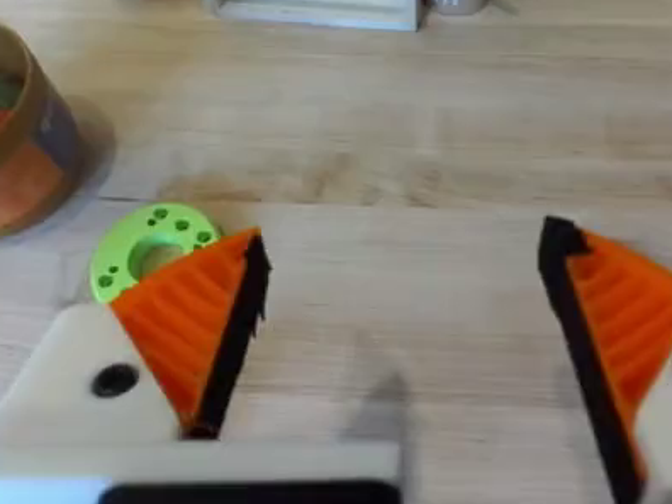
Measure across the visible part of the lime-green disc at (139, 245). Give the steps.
Physical size: about 8.2 cm
Edges: (91, 274), (198, 212)
Size in pixels = sqrt((198 - 91)^2 + (274 - 212)^2) = 124 px
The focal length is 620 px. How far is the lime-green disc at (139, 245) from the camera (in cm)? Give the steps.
Depth = focal length * physical size / size in pixels = 620 * 8.2 / 124 = 41.0 cm
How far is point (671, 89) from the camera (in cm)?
50.8
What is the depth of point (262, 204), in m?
0.467
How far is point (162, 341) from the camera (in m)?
0.136
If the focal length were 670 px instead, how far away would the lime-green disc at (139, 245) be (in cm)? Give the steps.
Depth = focal length * physical size / size in pixels = 670 * 8.2 / 124 = 44.3 cm
